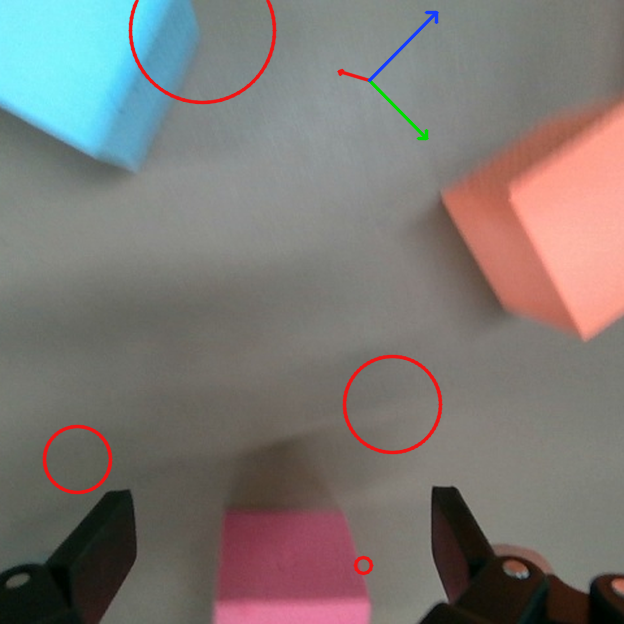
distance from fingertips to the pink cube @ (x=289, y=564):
2.5 in
